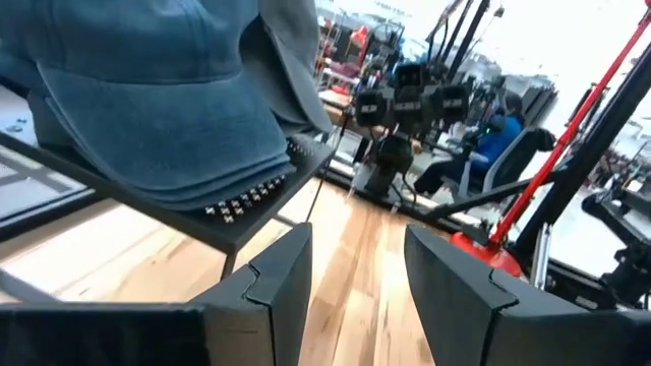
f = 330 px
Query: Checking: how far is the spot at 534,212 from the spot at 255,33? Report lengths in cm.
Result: approximately 70.2 centimetres
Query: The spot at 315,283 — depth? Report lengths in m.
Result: approximately 0.444 metres
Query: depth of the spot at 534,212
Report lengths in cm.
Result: approximately 73.6 centimetres
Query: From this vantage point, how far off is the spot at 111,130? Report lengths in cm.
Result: approximately 22.4 centimetres
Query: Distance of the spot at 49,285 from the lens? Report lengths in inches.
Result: approximately 12.3 inches
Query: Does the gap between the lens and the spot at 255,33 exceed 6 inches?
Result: yes
